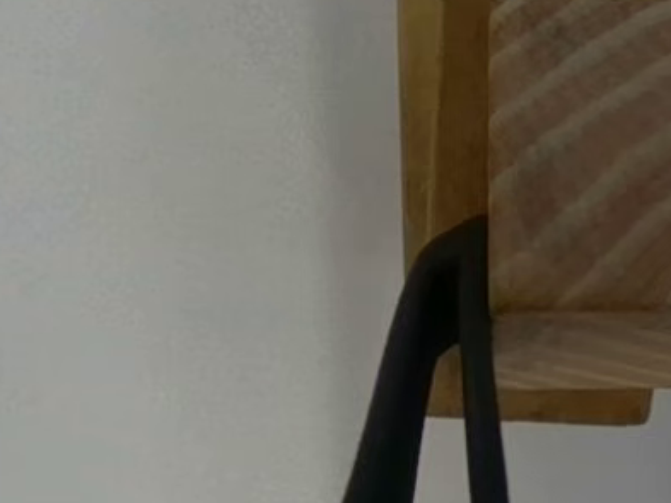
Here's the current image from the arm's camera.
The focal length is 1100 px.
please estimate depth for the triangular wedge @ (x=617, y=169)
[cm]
10.4 cm.
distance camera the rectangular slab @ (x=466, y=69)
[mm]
Somewhere near 120 mm.
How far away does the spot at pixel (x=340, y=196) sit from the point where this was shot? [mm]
That's 172 mm.
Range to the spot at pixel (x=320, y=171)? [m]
Looks like 0.171 m.
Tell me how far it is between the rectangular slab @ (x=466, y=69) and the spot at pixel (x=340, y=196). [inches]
Straight line: 2.2 in.
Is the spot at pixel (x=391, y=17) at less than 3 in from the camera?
No.
